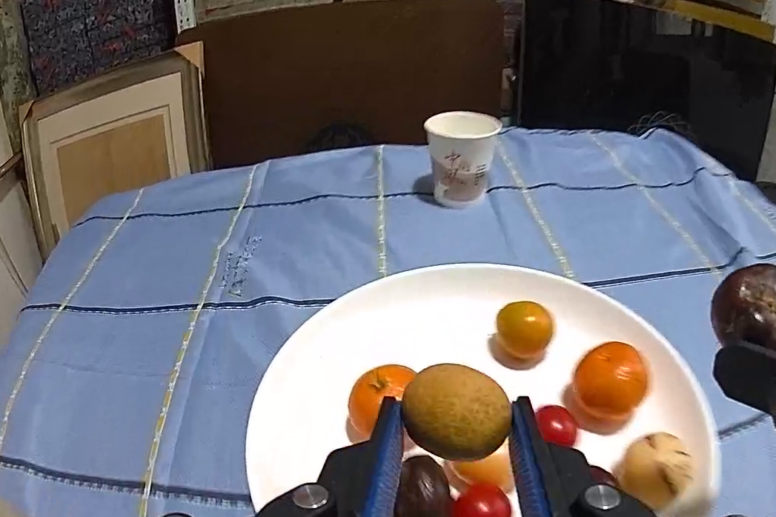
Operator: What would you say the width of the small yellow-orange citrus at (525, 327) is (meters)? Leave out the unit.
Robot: 0.038
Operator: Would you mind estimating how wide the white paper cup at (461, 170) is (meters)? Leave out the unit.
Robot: 0.060
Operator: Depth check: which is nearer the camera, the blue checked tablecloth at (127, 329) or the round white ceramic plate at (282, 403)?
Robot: round white ceramic plate
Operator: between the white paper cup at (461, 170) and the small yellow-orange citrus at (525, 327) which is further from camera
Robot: white paper cup
